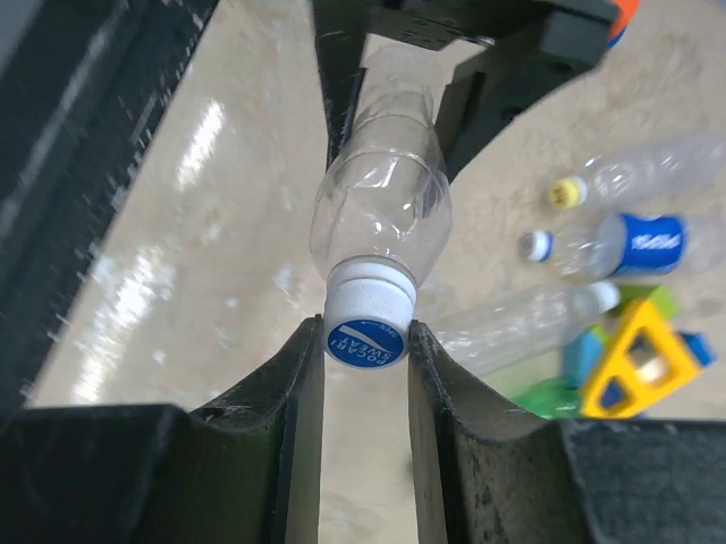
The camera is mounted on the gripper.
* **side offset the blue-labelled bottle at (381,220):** 0.5 centimeters right
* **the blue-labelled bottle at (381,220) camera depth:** 15.8 centimeters
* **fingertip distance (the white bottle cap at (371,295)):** 1.7 centimeters
